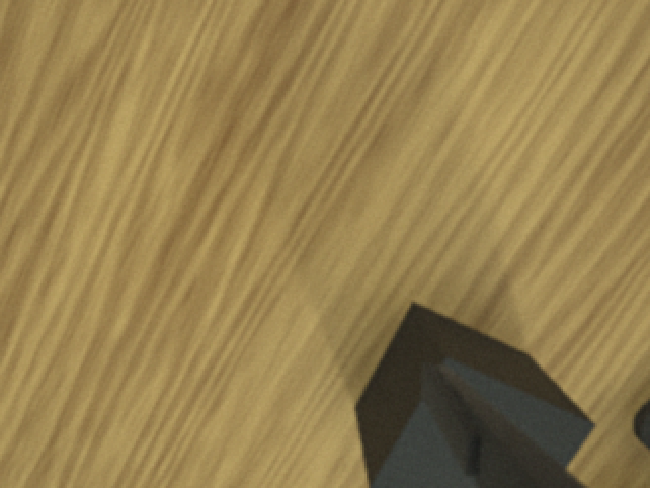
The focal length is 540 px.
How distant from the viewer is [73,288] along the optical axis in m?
0.179

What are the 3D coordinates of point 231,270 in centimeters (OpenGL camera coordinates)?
(-3.2, -0.9, -18.0)

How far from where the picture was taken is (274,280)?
182mm

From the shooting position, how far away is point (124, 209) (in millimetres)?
174

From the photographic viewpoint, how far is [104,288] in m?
0.180

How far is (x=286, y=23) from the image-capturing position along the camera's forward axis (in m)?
0.164

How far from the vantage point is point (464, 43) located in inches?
6.60

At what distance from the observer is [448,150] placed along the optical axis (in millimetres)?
175

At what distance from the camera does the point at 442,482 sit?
0.152 metres

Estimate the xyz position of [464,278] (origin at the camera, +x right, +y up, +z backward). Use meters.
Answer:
(0.045, -0.011, -0.185)

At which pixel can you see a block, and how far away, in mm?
(414, 438), 148 mm
